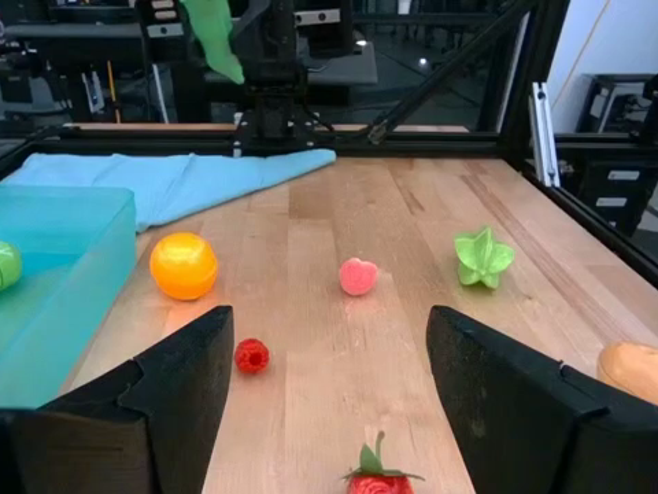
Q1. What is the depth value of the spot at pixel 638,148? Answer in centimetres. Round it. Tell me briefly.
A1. From the lens, the spot at pixel 638,148 is about 73 centimetres away.

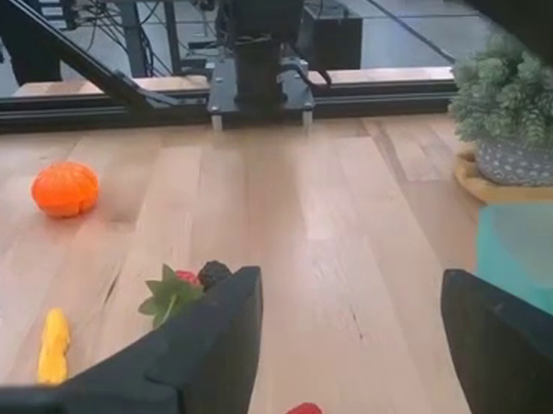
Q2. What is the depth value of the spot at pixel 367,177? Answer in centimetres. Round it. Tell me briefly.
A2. From the lens, the spot at pixel 367,177 is about 47 centimetres away.

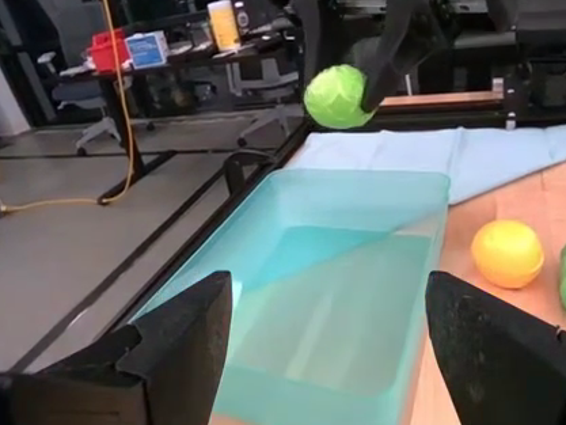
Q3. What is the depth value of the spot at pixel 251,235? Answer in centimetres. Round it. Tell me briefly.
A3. From the lens, the spot at pixel 251,235 is about 44 centimetres away.

